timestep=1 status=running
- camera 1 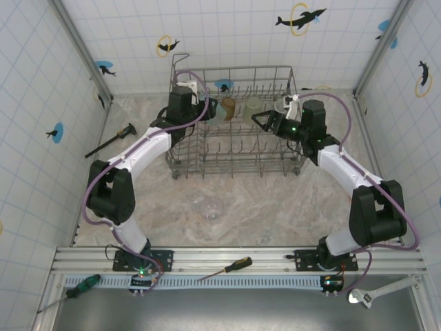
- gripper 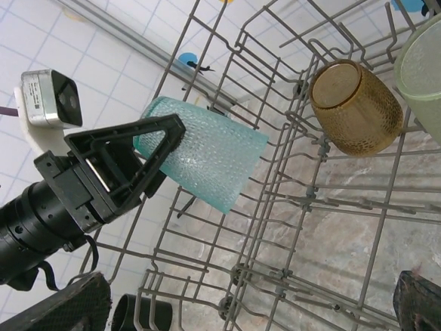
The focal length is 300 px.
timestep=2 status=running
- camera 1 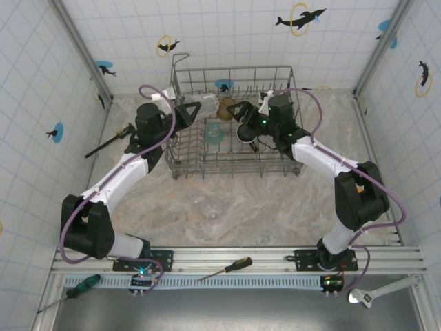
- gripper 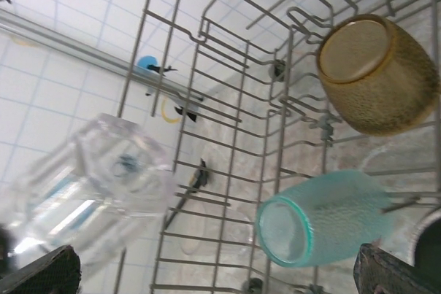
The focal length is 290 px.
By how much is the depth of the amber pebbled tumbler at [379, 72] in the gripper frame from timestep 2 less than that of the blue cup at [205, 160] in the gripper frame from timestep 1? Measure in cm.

5.5

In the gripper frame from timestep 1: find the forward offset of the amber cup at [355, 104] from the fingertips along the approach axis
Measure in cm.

18.0

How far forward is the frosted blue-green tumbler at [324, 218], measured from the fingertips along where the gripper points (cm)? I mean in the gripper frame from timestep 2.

9.4

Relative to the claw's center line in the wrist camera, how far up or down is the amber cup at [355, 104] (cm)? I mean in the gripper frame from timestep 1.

2.2 up

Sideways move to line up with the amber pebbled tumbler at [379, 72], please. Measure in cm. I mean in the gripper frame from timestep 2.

10.1 to the right

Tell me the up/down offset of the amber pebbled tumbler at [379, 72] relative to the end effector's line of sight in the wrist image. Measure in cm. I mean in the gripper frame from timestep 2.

4.3 up

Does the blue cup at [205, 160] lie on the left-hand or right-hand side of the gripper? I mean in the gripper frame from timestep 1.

left

